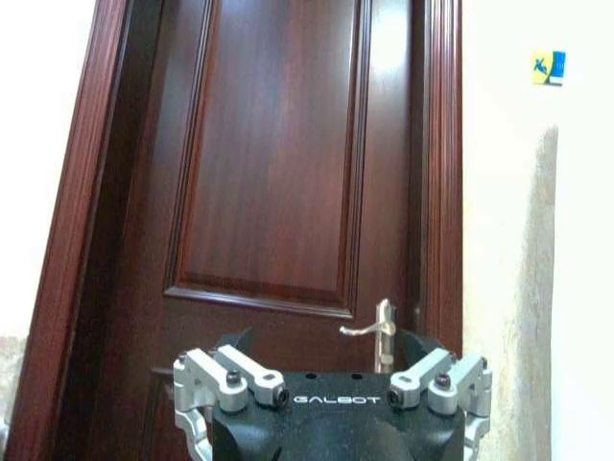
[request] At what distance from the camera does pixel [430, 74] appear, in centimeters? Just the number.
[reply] 67
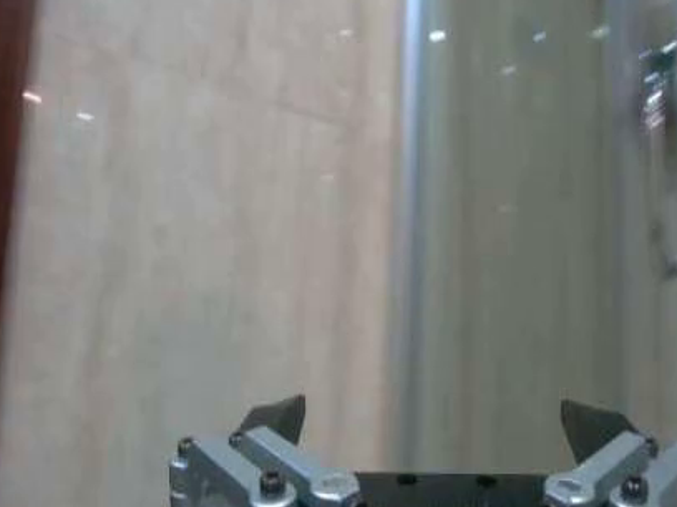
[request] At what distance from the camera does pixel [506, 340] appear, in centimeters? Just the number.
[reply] 68
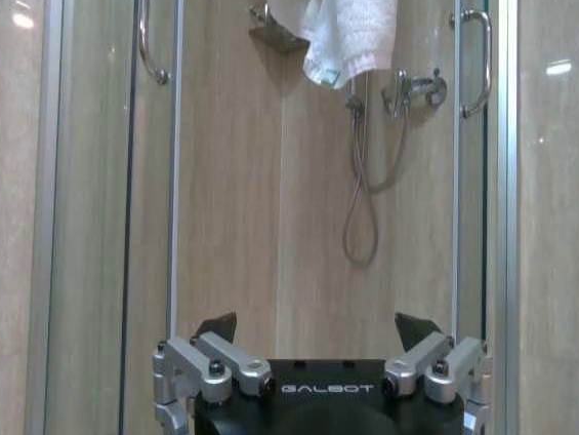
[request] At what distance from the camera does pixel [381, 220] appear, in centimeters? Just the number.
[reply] 110
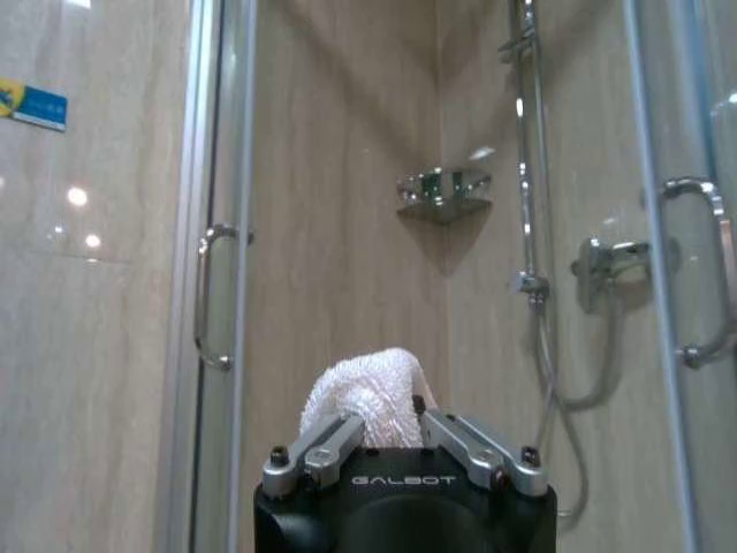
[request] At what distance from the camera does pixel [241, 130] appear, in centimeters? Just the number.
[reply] 54
